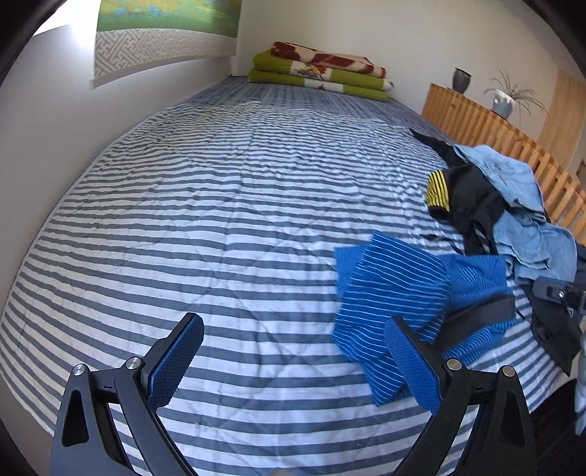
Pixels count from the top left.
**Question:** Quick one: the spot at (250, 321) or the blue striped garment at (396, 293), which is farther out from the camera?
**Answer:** The spot at (250, 321) sits farther back.

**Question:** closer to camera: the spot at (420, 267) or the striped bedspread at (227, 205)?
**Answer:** The spot at (420, 267) is the nearer one.

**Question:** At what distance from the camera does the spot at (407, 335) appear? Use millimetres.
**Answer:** About 86 mm.

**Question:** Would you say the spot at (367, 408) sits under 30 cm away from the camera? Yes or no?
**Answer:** Yes.

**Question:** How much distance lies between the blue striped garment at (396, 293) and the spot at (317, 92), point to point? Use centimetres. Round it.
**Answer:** That's roughly 128 cm.

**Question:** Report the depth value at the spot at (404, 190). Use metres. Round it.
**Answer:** It's roughly 0.38 m from the lens.

